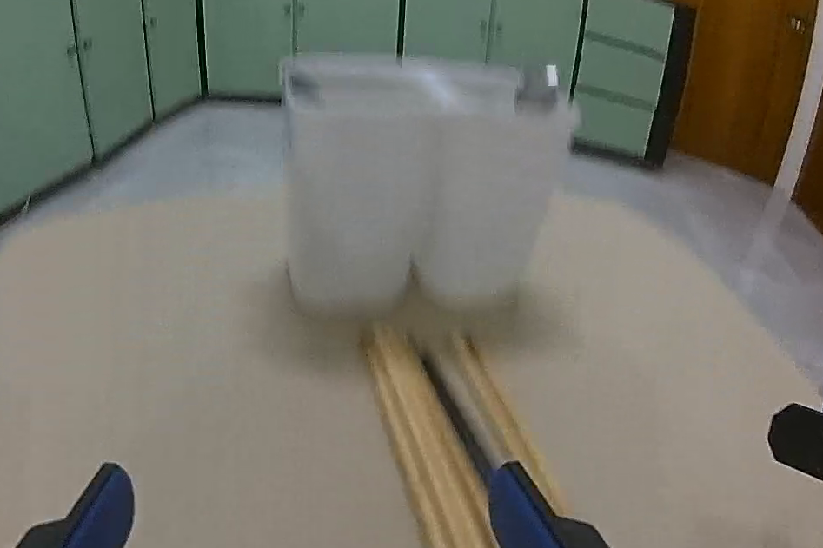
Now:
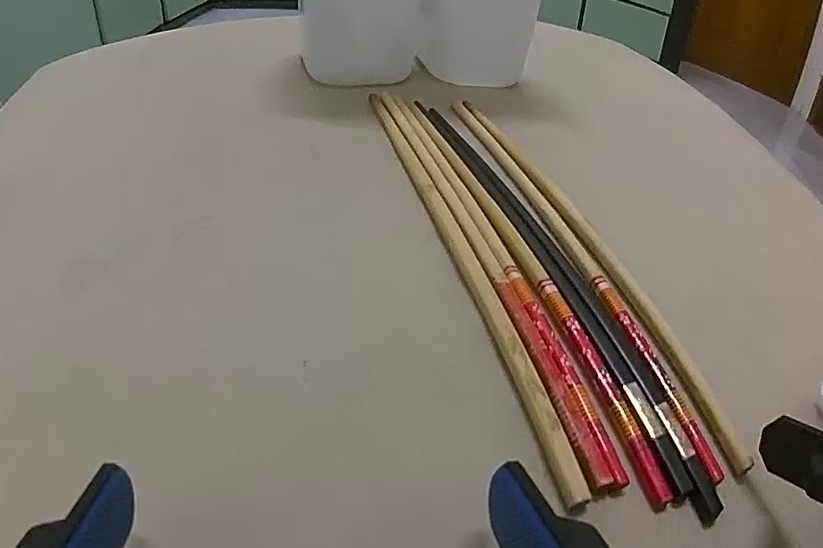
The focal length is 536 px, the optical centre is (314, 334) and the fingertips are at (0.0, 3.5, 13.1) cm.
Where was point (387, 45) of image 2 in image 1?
[379, 268]
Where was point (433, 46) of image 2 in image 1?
[429, 254]
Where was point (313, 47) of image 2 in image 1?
[300, 265]
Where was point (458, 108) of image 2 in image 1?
[454, 347]
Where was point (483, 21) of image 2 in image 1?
[484, 240]
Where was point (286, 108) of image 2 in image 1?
[269, 347]
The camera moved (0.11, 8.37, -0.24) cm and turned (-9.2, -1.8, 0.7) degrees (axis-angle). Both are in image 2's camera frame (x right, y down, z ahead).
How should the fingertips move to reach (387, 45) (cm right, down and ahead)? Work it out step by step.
Match in image 1: (379, 268)
Lens distortion: too large to triangulate
Depth ≈ 26.0 cm
Right of the camera ≈ 4.0 cm
Down from the camera ≈ -15.8 cm
From the fingertips = (right, down, depth) - fingertips = (4.0, -15.8, 26.0) - (0.0, 3.5, 13.1) = (4.0, -19.3, 12.9) cm
Between the fingers? no
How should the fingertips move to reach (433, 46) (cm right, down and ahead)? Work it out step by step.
Match in image 1: (429, 254)
Lens distortion: too large to triangulate
Depth ≈ 27.2 cm
Right of the camera ≈ 6.9 cm
Down from the camera ≈ -16.7 cm
From the fingertips = (right, down, depth) - fingertips = (6.9, -16.7, 27.2) - (0.0, 3.5, 13.1) = (6.9, -20.2, 14.1) cm
Between the fingers? no
